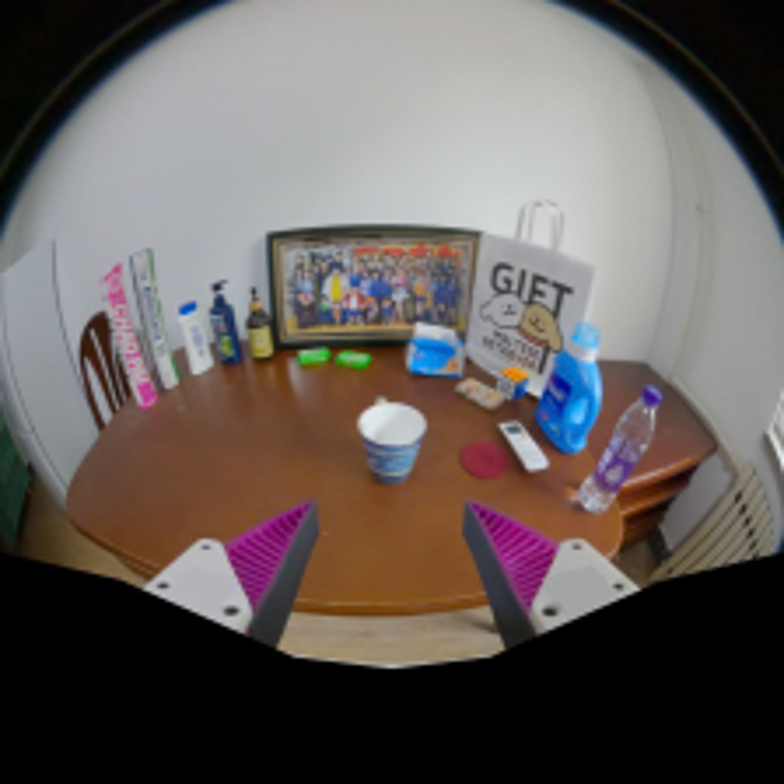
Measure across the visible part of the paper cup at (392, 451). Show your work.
Real span ≈ 12.0 cm
Opposite edges: (392, 404), (392, 481)
Span in pixels = 481 - 404 = 77 px
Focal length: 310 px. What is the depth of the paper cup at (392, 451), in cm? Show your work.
Depth = focal length * real span / span in pixels = 310 * 12.0 / 77 = 48.3 cm
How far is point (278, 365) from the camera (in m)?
0.780
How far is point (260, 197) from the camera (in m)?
0.672
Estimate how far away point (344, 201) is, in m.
0.710
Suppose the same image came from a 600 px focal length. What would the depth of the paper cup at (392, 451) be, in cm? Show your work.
Depth = focal length * real span / span in pixels = 600 * 12.0 / 77 = 93.5 cm
